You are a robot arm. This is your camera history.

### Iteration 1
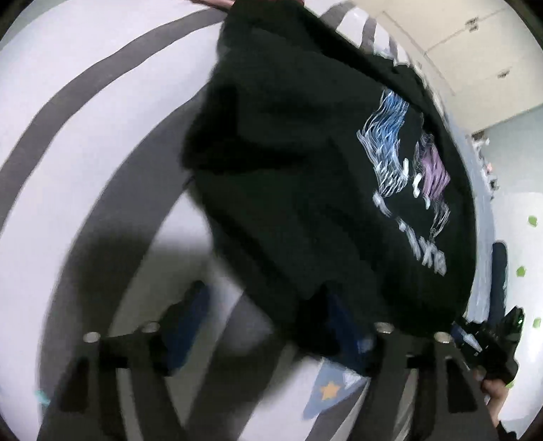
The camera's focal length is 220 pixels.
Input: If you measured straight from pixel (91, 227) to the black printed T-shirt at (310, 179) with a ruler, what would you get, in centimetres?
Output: about 14.1 cm
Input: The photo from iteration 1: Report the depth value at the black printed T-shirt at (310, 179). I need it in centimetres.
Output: about 14.3 cm

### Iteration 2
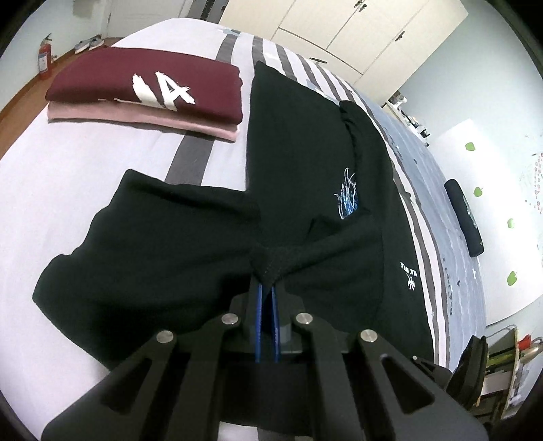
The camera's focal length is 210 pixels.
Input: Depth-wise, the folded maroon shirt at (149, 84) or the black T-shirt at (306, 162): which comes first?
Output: the folded maroon shirt
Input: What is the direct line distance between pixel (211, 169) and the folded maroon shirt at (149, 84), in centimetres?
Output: about 14.5 cm
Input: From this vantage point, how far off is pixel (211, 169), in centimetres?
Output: about 24.0 cm
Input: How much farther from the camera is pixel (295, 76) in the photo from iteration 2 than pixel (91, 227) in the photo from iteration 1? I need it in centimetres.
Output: 44.5 cm
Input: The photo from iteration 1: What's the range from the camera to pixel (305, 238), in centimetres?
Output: about 13.2 cm
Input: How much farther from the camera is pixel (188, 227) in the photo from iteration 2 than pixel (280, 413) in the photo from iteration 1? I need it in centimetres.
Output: 6.7 cm
